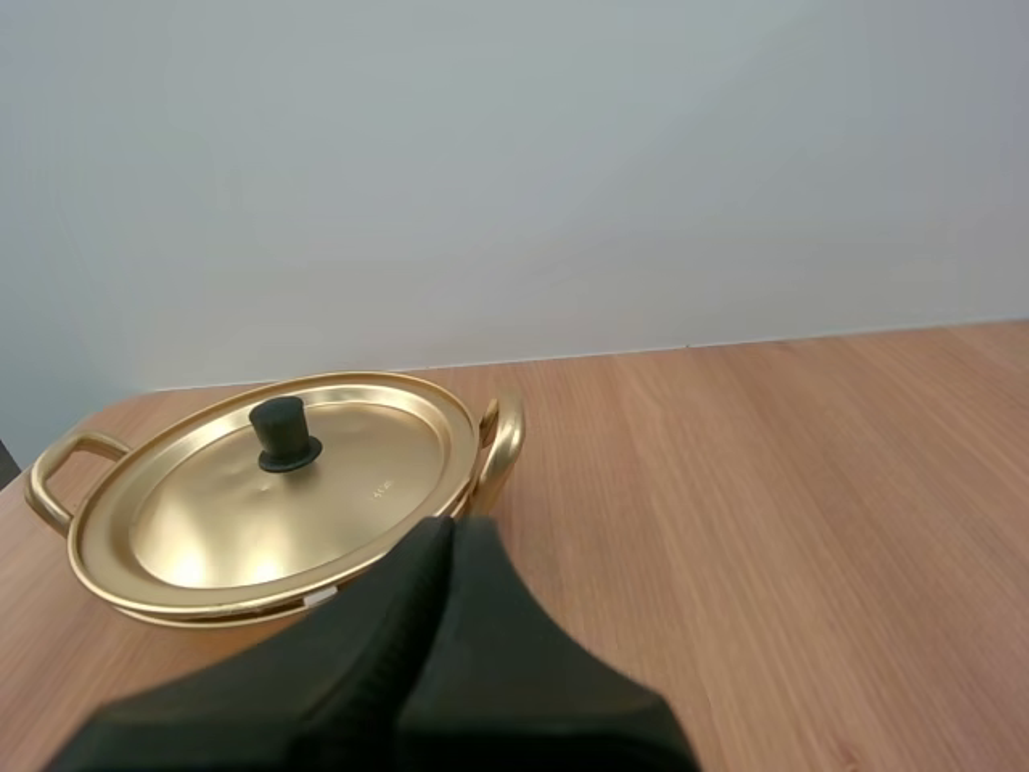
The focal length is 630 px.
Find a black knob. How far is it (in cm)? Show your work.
Location: (286, 435)
Edges: (274, 398), (294, 469)
Apparent size = √((294 - 274)² + (469 - 398)²) = 74 px
Actual size ≈ 3.1 cm
Depth = focal length · actual size / apparent size = 630 · 3.1 / 74 = 26.4 cm
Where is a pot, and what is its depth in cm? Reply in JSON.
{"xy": [94, 555], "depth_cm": 22.8}
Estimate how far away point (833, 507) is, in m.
0.33
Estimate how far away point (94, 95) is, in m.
0.40
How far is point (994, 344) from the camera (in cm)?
46.0
